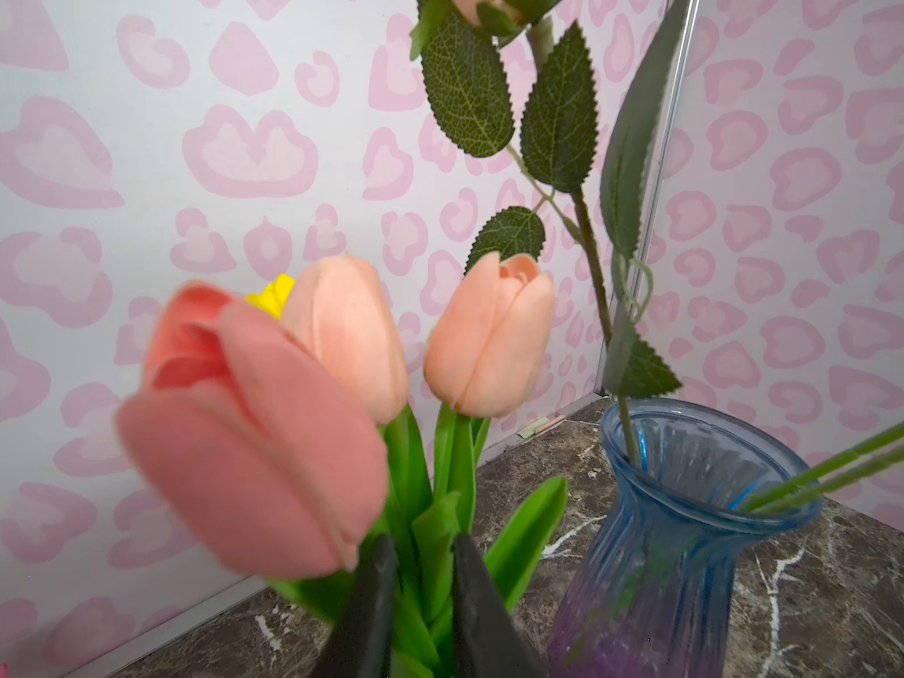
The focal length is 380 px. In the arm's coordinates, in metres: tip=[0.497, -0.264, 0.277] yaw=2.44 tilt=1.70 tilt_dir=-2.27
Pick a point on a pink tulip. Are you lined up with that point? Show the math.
Pink tulip: at (339, 302)
Going straight down, the gripper lands at: (423, 583)
Gap right in the image ≈ -0.020 m
Gap up in the image ≈ 0.009 m
Image right, in the arm's axes = (cos(yaw), sin(yaw)) = (cos(2.44), sin(2.44)) = (-0.764, 0.645)
Image up, in the arm's axes = (-sin(yaw), cos(yaw)) = (-0.645, -0.764)
Move = gap right · image right + gap up · image up = -0.020 · (-0.764, 0.645) + 0.009 · (-0.645, -0.764) = (0.009, -0.020) m
Goal = tip + move = (0.497, -0.264) + (0.009, -0.020) = (0.506, -0.284) m
Distance to move = √(0.009² + (-0.020)²) = 0.022 m
Lined up (within 0.02 m)? 0.022 ≥ 0.02, so no
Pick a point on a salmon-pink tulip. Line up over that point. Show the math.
Salmon-pink tulip: at (493, 328)
Going straight down, the gripper lands at: (423, 583)
Gap right in the image ≈ 0.017 m
Gap up in the image ≈ 0.020 m
Image right, in the arm's axes = (cos(yaw), sin(yaw)) = (cos(2.44), sin(2.44)) = (-0.764, 0.645)
Image up, in the arm's axes = (-sin(yaw), cos(yaw)) = (-0.645, -0.764)
Move = gap right · image right + gap up · image up = 0.017 · (-0.764, 0.645) + 0.020 · (-0.645, -0.764) = (-0.026, -0.004) m
Goal = tip + move = (0.497, -0.264) + (-0.026, -0.004) = (0.471, -0.268) m
Distance to move = √((-0.026)² + (-0.004)²) = 0.026 m
Lined up to begin with (within 0.02 m)? 0.026 ≥ 0.02, so no
